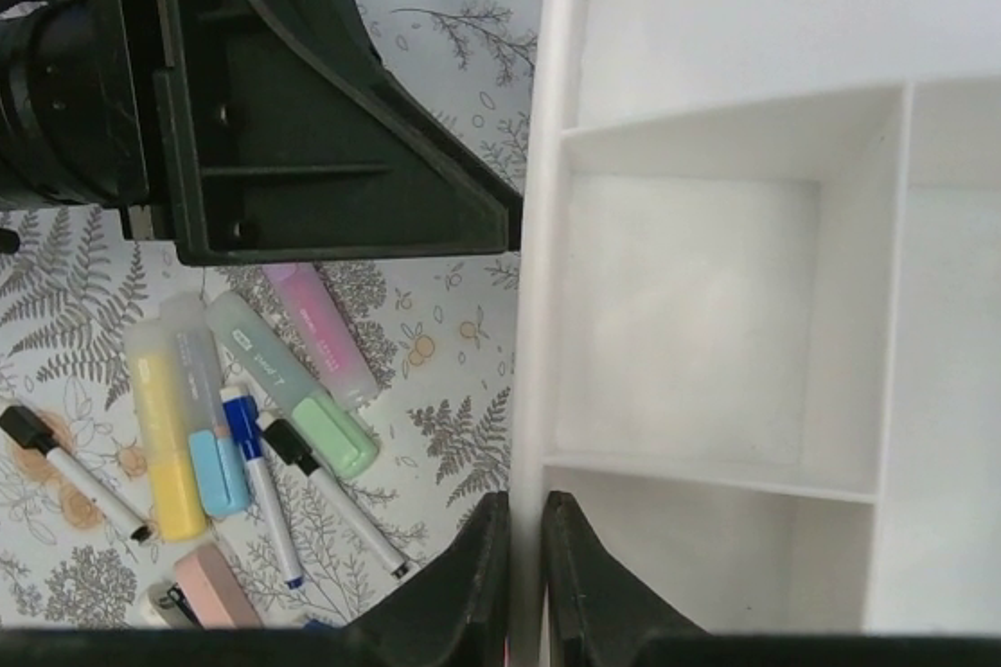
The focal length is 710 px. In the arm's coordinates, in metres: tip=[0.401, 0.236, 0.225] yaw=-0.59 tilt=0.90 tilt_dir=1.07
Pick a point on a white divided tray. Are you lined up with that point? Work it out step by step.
White divided tray: pixel (813, 374)
Going straight down, the gripper lands at: (582, 467)
Offset right in the picture ~ 0.061 m
Offset up in the picture ~ 0.029 m
Picture right, in the arm's axes = (cos(yaw), sin(yaw)) = (cos(-0.59), sin(-0.59)) = (0.831, -0.556)
Picture up, in the arm's axes = (-sin(yaw), cos(yaw)) = (0.556, 0.831)
Move = offset right * picture right + offset up * picture up = 0.061 * (0.831, -0.556) + 0.029 * (0.556, 0.831) = (0.067, -0.010) m
New position = tip + move = (0.401, 0.236) + (0.067, -0.010) = (0.468, 0.226) m
Distance to move = sqrt(0.067**2 + (-0.010)**2) = 0.068 m
Lined up (within 0.02 m)? 0.068 >= 0.02, so no
